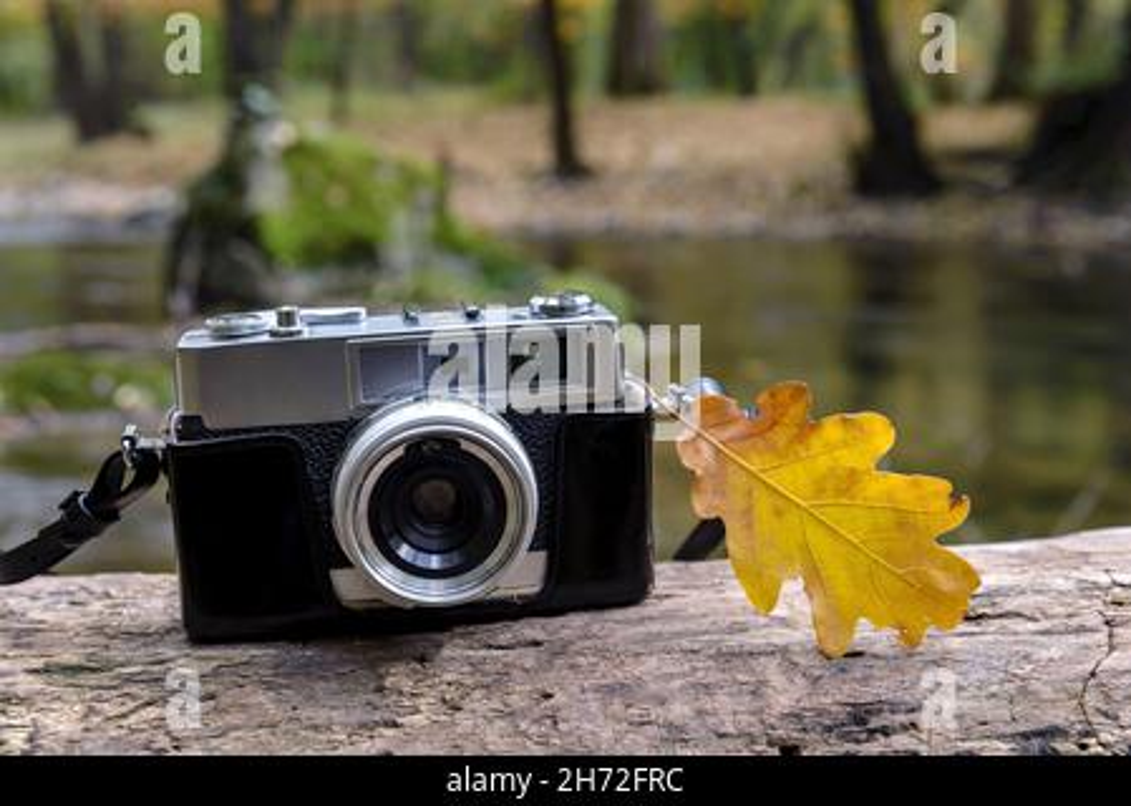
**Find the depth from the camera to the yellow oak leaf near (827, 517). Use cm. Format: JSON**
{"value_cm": 61.0}

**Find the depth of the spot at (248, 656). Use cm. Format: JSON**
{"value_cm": 61.6}

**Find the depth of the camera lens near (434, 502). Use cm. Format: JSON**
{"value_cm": 61.9}

